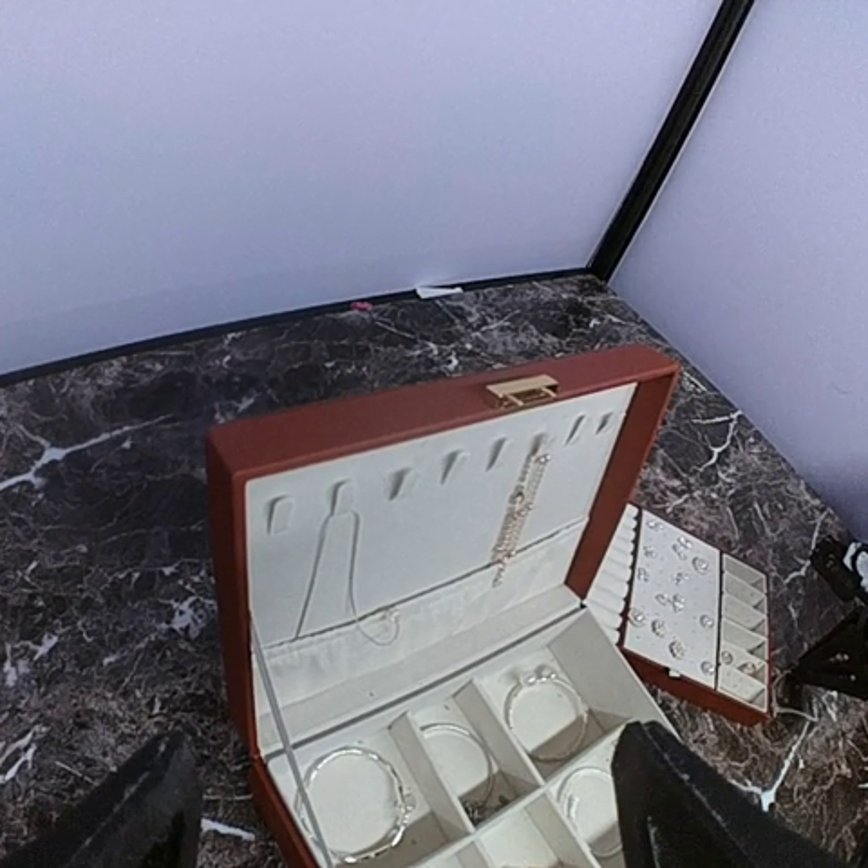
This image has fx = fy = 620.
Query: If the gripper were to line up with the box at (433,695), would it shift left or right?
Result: Right!
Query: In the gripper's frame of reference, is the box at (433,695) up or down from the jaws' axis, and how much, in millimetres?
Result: Move 177 millimetres down.
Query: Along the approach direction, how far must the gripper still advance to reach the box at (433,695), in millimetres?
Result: Around 177 millimetres forward.
